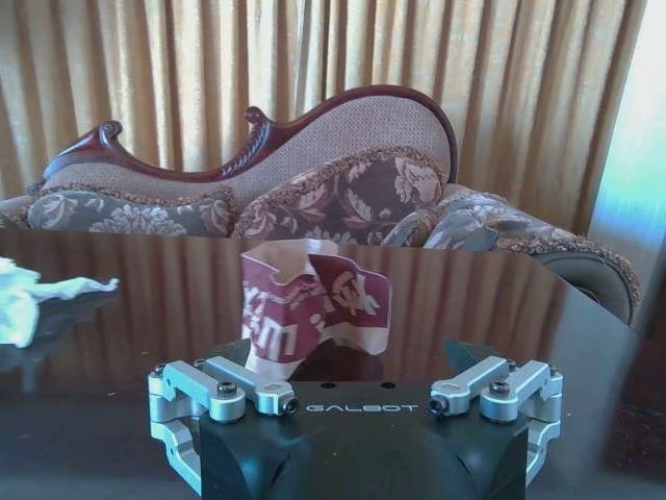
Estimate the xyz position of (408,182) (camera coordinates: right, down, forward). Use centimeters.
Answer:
(26.2, -23.0, 135.2)

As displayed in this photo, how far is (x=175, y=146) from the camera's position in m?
2.09

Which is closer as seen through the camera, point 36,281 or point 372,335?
point 372,335

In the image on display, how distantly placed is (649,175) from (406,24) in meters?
1.25

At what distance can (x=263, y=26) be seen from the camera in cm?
189.7

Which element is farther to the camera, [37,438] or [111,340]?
[111,340]

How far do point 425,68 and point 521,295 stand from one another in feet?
6.33

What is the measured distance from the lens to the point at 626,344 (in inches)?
11.99

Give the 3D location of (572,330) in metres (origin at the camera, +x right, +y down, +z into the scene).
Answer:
(0.190, 0.062, 0.317)

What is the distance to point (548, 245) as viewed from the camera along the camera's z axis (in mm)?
843

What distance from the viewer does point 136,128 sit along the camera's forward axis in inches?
80.22

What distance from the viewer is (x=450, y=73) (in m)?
2.04

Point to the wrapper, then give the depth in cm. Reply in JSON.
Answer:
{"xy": [313, 314], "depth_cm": 24.3}

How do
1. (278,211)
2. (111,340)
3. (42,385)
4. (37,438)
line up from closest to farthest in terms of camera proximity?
(37,438), (42,385), (111,340), (278,211)

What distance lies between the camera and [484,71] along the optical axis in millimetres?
2042

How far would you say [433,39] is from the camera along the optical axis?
6.483 ft

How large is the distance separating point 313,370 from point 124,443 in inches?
4.10

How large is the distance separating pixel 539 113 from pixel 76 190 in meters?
2.14
